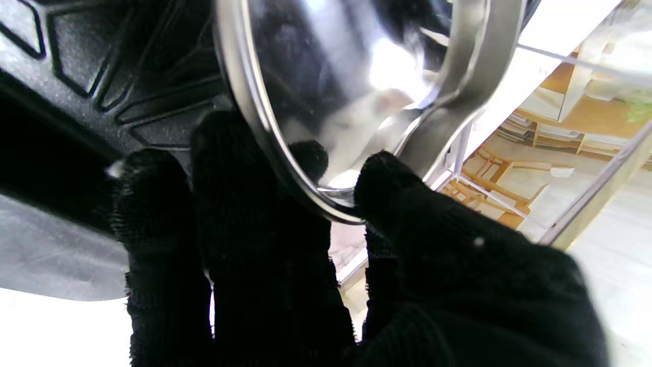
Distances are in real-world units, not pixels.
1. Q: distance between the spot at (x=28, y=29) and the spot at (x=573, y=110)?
122.7 cm
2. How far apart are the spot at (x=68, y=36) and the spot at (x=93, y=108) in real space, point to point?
3.1 cm
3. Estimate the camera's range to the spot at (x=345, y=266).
47.2 cm
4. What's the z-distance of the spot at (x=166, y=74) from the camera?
14.1 cm
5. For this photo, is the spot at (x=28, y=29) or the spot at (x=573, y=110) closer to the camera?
the spot at (x=28, y=29)
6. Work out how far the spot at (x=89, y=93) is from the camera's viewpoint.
12.7 cm
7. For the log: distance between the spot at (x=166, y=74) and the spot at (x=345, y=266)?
40.1 cm
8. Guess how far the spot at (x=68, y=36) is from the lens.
11.2 cm
